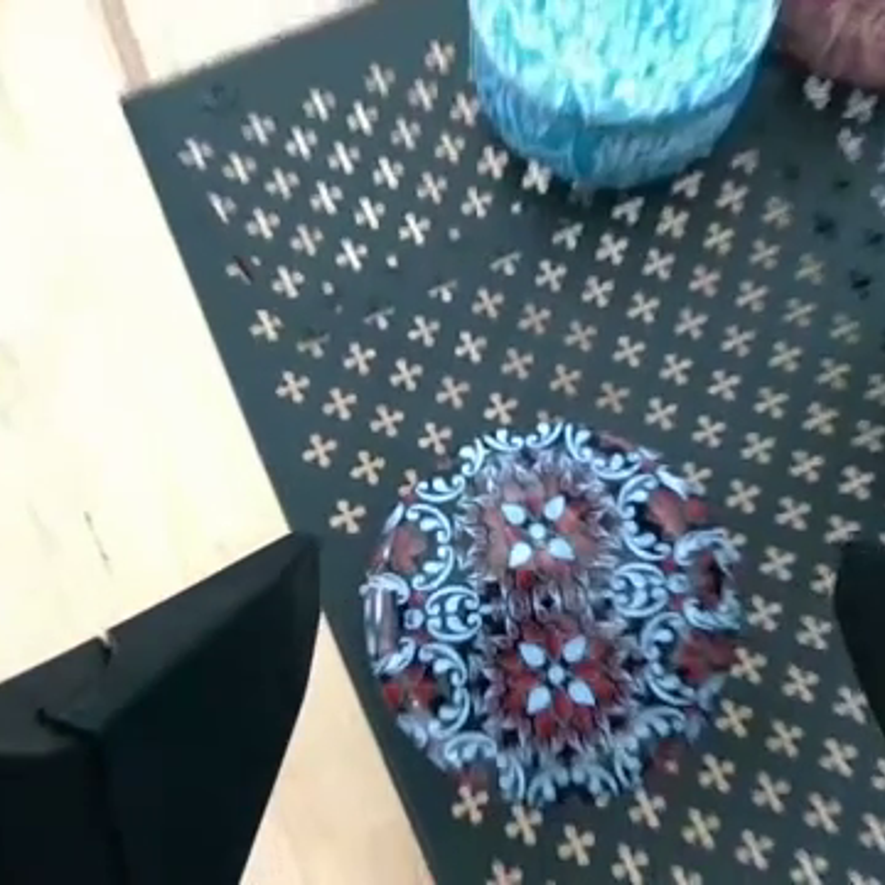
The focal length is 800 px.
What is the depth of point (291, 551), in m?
0.098
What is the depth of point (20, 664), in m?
0.297
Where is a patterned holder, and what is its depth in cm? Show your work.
Position in the image: (610, 82)
Edge pixels: (480, 94), (743, 94)
Size in the image = 743 - 480 = 263 px
True size ~ 5.4 cm
Depth = focal length * true size / size in the image = 800 * 5.4 / 263 = 16.4 cm
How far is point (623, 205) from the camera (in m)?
0.188
